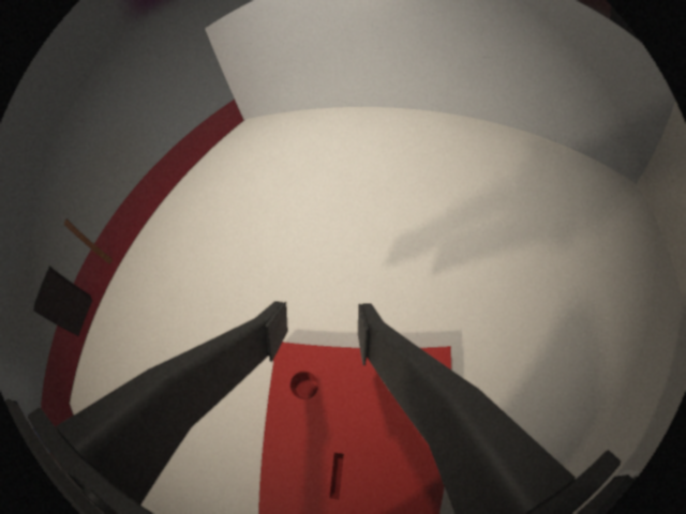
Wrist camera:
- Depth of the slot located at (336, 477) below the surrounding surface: 1.1 cm
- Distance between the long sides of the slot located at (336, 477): 0.7 cm
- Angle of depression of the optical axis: 56°
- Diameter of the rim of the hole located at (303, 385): 2.3 cm
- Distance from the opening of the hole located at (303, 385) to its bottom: 1.1 cm
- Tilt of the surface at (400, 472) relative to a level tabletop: 0°
